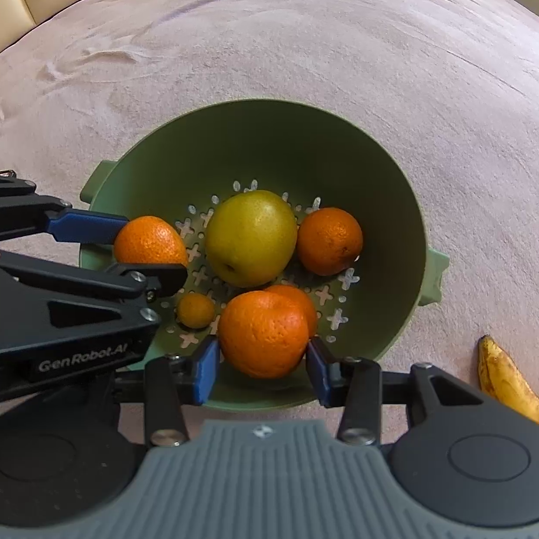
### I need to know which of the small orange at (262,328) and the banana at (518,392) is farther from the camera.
The banana

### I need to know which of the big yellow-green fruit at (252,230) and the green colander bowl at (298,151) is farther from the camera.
The green colander bowl

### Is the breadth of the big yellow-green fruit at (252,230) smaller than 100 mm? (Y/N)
Y

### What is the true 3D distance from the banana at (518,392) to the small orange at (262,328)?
19.9 cm

